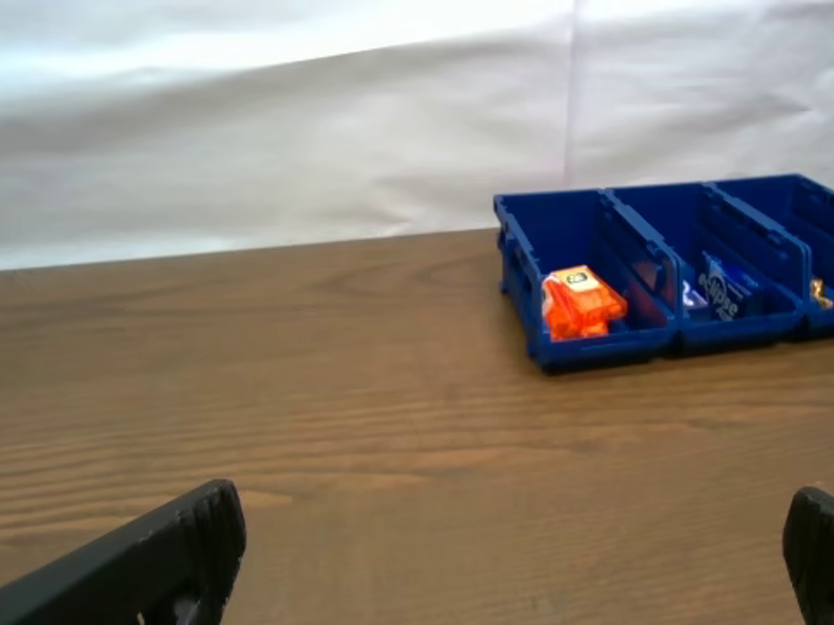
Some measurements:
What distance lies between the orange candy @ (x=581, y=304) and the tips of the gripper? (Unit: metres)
0.320
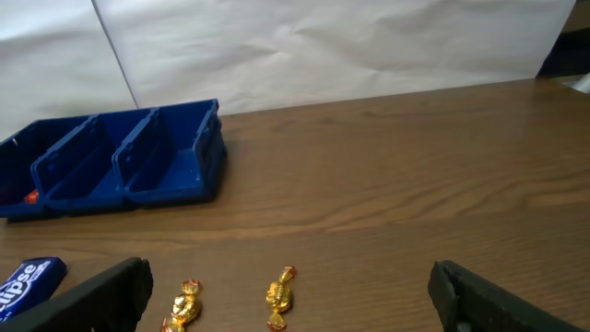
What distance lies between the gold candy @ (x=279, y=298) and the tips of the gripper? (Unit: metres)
0.176
